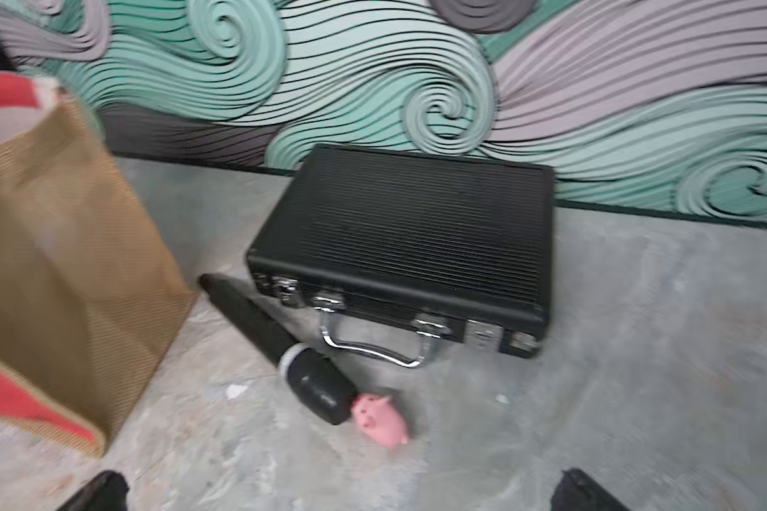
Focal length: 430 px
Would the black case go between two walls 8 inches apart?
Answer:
No
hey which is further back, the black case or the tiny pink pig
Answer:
black case
